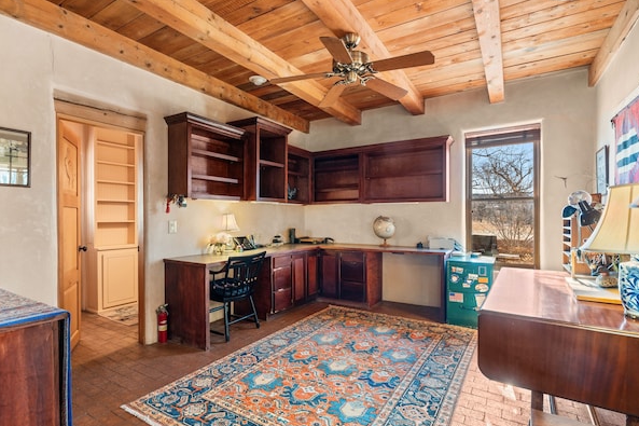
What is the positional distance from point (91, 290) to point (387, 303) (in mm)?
4085

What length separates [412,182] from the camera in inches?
181

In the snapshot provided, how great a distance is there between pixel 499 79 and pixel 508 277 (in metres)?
2.22

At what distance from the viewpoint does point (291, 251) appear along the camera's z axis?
416 cm

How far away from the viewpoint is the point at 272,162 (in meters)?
4.31

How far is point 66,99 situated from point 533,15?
378 centimetres

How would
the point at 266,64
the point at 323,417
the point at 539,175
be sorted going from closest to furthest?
the point at 323,417 < the point at 266,64 < the point at 539,175

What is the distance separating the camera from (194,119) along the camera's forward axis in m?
3.22

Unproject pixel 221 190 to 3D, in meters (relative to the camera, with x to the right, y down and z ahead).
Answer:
(-1.21, -0.28, 3.96)

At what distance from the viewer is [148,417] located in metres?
1.98

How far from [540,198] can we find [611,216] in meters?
2.96

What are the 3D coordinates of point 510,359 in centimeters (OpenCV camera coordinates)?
(87, 67, 152)

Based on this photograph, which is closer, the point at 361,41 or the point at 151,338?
the point at 361,41

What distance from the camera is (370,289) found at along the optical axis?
14.5 ft

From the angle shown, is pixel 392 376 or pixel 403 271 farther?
pixel 403 271

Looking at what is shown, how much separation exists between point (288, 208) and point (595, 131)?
387 cm

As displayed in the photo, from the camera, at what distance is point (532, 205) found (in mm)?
4105

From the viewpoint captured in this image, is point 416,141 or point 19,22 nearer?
point 19,22

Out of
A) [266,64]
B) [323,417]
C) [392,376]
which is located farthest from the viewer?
[266,64]

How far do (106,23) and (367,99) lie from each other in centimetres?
308

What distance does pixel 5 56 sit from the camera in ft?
7.26

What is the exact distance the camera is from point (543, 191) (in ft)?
12.8

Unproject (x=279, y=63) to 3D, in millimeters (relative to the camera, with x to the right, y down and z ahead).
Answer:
(-398, -1479, 3203)
